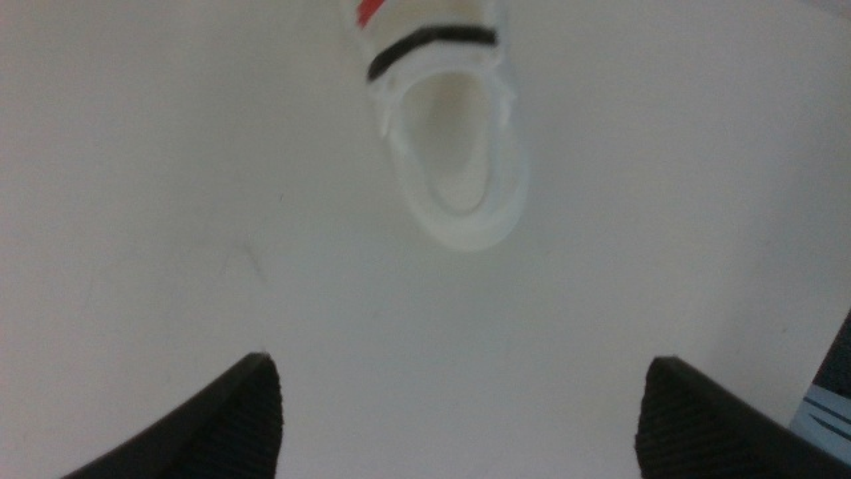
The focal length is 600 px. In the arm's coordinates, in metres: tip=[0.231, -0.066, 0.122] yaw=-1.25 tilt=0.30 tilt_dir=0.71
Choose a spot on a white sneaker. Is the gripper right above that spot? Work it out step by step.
White sneaker: at (430, 40)
Where the gripper would land: (475, 303)
Offset right in the picture: about -0.012 m
Offset up in the picture: about 0.086 m
Picture right, in the arm's axes = (cos(yaw), sin(yaw)) = (cos(-1.25), sin(-1.25)) = (0.315, -0.949)
Picture up, in the arm's axes = (-sin(yaw), cos(yaw)) = (0.949, 0.315)
Move = offset right * picture right + offset up * picture up = -0.012 * (0.315, -0.949) + 0.086 * (0.949, 0.315) = (0.078, 0.038) m
Goal = tip + move = (0.231, -0.066) + (0.078, 0.038) = (0.309, -0.028) m
Distance to move = sqrt(0.078^2 + 0.038^2) = 0.087 m
Lined up (within 0.02 m)? 0.087 >= 0.02, so no
